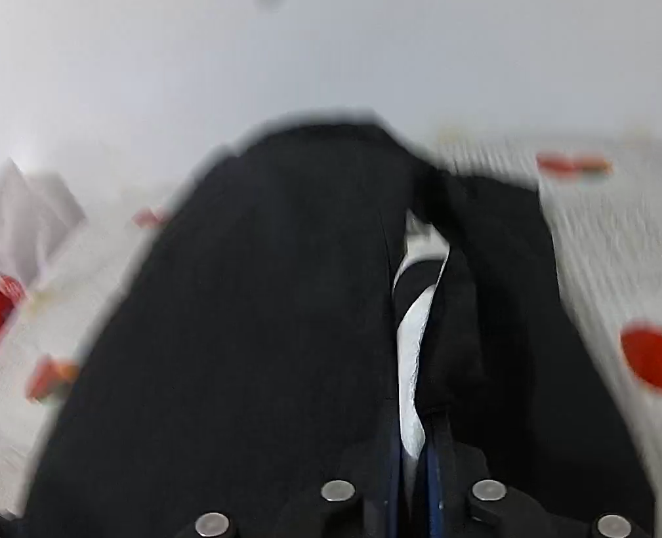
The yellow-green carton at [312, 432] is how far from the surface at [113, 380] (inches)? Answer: I can't answer that: there isn't a yellow-green carton in the photo.
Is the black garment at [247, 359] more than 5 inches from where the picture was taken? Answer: yes
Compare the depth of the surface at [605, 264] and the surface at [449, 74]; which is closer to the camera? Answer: The surface at [605, 264], it seems.
